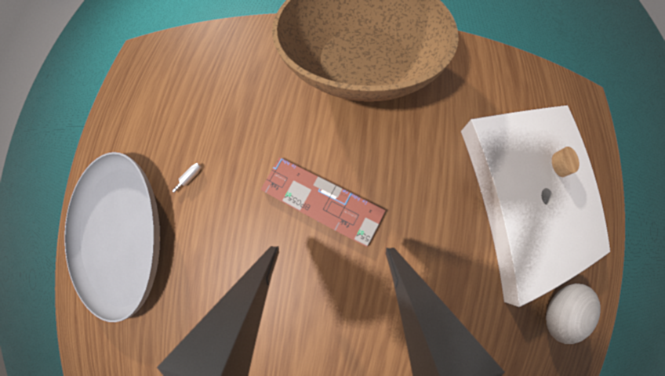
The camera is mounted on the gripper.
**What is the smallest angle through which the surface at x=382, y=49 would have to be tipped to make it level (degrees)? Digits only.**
0

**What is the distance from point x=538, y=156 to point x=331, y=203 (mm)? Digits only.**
192

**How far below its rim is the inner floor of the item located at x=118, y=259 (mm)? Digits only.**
20

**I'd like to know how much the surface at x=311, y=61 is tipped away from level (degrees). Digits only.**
48

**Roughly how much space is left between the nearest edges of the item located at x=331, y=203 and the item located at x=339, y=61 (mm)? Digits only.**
66

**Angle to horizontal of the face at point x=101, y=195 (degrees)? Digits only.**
0

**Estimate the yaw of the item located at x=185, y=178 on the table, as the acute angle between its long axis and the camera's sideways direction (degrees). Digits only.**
41

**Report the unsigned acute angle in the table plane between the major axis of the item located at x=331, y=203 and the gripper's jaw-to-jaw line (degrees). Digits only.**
27

